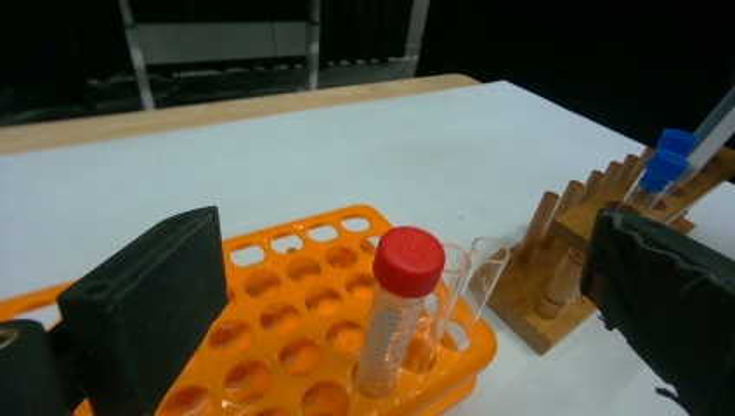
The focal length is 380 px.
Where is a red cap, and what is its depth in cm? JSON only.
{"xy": [409, 255], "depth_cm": 11.0}
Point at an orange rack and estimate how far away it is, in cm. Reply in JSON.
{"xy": [271, 364], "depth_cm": 15.5}
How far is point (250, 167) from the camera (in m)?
0.35
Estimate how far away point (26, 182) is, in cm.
29.2
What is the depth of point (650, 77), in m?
0.89
